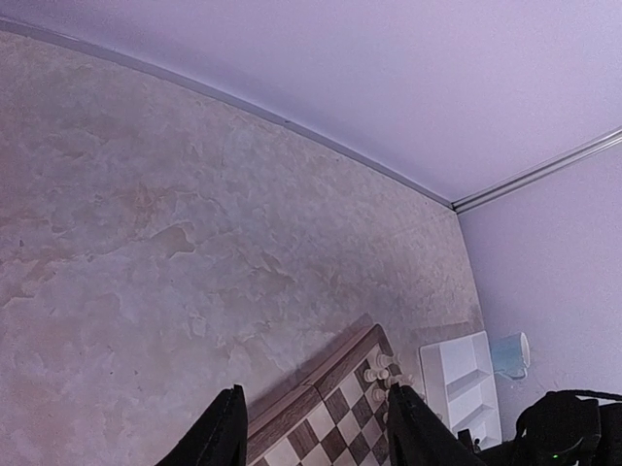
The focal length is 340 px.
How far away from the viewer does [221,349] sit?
28.7 centimetres

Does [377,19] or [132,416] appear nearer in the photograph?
[132,416]

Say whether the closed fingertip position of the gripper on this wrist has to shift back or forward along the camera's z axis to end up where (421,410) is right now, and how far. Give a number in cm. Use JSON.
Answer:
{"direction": "back", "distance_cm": 2.0}

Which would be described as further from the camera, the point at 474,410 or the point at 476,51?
the point at 474,410

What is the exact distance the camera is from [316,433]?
29.1cm

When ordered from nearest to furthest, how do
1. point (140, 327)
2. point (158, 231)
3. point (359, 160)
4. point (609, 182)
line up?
point (140, 327) < point (158, 231) < point (359, 160) < point (609, 182)

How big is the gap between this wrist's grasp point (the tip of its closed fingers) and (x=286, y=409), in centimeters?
21.7

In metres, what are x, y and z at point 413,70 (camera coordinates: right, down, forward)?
(0.144, -0.232, 0.436)

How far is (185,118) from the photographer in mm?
346

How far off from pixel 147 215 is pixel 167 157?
69 millimetres

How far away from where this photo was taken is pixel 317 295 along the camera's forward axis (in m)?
0.398

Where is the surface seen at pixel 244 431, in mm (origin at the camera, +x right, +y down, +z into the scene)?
(-22, 63, 96)

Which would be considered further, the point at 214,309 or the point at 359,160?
the point at 359,160

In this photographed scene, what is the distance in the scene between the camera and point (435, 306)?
0.609 m

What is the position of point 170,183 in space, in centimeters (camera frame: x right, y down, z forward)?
(-13.5, -4.8, 30.8)

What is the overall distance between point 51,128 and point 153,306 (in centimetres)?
18.3

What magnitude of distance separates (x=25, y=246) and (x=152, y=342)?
0.126m

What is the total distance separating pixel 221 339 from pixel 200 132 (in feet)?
0.722

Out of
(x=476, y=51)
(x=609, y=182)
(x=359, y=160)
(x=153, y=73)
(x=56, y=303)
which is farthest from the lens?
(x=609, y=182)

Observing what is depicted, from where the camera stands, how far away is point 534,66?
43.1 cm

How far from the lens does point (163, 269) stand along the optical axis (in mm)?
275

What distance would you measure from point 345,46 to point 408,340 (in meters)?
0.432

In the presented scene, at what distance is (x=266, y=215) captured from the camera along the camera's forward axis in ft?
1.262

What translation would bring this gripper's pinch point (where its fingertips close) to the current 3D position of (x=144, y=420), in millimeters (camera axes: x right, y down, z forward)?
(-129, 93, 120)

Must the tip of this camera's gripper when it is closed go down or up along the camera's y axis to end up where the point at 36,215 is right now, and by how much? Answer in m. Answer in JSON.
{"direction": "up", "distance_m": 0.065}

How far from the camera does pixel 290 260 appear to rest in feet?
1.266

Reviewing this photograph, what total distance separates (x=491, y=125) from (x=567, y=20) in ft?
0.899
